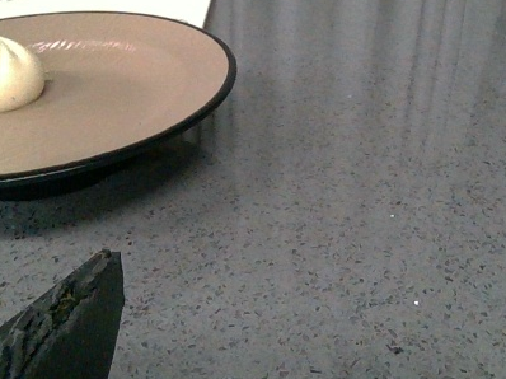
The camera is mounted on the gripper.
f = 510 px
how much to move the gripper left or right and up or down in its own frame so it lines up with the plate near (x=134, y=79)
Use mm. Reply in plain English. The alignment correction needed for the plate near (x=134, y=79) in gripper coordinates is 99 mm to the left and 54 mm down.
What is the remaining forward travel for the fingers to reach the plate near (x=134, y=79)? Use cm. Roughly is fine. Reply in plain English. The axial distance from the jaws to the plate near (x=134, y=79) is 23 cm.
